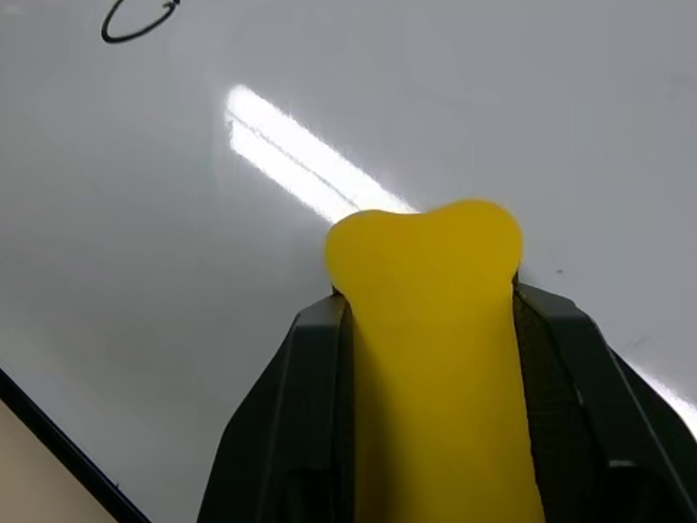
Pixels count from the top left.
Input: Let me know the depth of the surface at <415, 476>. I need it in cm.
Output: The camera is 8.7 centimetres from the surface at <415, 476>.
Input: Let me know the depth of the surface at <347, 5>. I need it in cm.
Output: 13.7 centimetres or so.
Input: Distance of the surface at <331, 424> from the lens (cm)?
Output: 6.6 centimetres from the camera.
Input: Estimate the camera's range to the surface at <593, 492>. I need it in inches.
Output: About 2.5 inches.
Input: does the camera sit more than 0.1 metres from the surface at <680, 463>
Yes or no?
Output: No
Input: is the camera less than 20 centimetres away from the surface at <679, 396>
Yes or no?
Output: Yes
